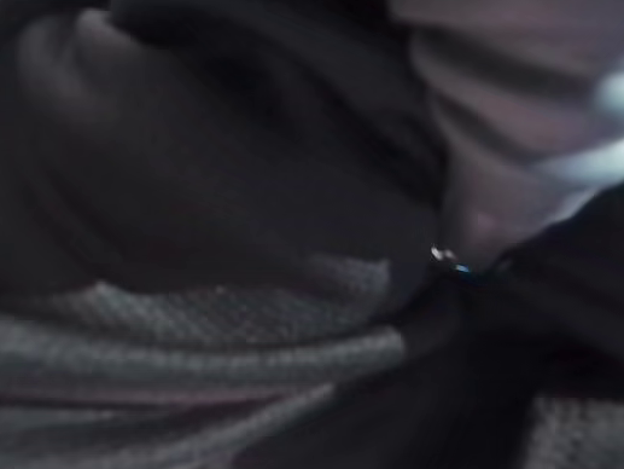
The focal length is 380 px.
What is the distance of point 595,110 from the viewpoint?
58mm

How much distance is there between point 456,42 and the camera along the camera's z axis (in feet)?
0.226

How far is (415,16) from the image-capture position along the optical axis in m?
0.075

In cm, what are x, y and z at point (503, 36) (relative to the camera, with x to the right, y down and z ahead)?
(3.2, -3.3, 6.2)

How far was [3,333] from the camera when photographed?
0.087 m

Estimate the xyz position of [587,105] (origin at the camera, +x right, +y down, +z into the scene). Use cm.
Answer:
(4.3, -2.0, 5.8)

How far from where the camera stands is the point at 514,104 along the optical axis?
0.063 metres

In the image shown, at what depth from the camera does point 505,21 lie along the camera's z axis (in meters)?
0.061

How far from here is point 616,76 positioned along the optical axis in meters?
0.060

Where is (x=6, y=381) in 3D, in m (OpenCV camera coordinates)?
(-0.069, 0.033, 0.088)

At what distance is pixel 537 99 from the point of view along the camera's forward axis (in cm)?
6.1

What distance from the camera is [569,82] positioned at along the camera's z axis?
58 millimetres
